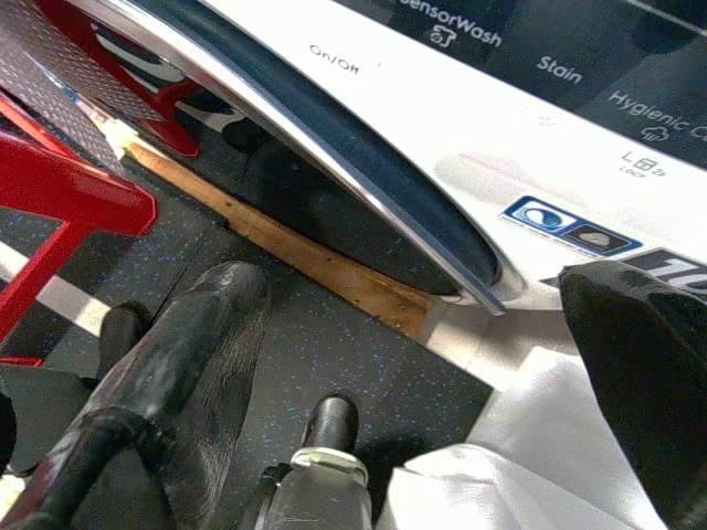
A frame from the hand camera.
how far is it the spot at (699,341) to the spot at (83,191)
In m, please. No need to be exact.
approx. 0.61m
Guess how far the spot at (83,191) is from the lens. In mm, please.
approx. 535mm
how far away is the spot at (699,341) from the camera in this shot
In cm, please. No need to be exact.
approx. 6cm
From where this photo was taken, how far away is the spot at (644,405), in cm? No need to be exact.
approx. 7cm
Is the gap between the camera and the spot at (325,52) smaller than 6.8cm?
nope
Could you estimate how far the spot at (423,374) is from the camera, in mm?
approx. 654mm
